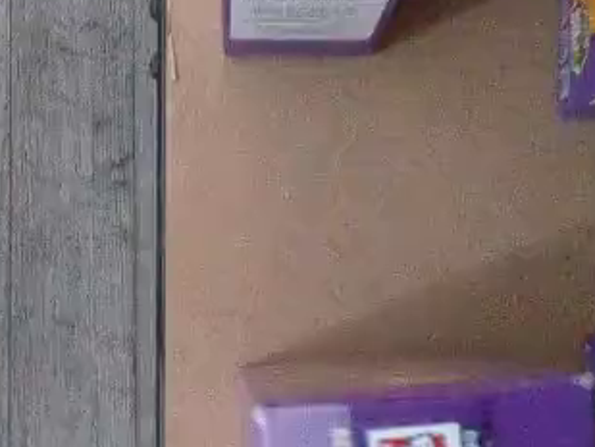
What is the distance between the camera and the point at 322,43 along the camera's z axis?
0.35 m

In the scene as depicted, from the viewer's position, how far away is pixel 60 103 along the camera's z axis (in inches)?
17.05

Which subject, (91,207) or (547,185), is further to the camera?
(91,207)

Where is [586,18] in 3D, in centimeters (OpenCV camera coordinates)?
(8.1, -5.8, 34.0)

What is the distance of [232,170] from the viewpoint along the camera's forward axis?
365 millimetres

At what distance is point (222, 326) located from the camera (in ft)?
1.18

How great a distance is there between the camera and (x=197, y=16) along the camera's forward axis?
36.9 centimetres

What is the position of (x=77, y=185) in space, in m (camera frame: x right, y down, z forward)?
(-0.082, -0.014, 0.431)

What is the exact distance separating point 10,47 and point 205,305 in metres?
0.14

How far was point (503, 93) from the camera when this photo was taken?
371 mm

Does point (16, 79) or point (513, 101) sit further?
point (16, 79)

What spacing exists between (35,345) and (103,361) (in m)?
0.03

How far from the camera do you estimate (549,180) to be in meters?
0.37

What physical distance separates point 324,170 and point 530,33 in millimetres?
77

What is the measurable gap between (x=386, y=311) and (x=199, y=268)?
0.06 meters

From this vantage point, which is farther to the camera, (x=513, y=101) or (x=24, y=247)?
(x=24, y=247)

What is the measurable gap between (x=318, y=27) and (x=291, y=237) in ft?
0.22

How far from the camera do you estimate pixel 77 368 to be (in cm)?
42.4

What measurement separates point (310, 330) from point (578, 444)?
0.20 m

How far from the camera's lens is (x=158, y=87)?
0.37 metres

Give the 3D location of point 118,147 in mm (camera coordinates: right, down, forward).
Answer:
(-67, -29, 433)
